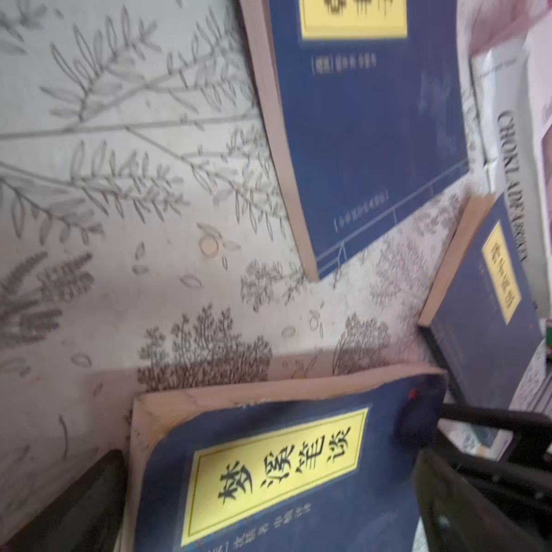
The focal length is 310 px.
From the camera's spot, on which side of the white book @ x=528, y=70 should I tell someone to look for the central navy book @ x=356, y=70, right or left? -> left
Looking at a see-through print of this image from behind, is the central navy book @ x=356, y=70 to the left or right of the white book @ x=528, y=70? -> right
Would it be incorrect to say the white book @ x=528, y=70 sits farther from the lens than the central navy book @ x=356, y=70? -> no
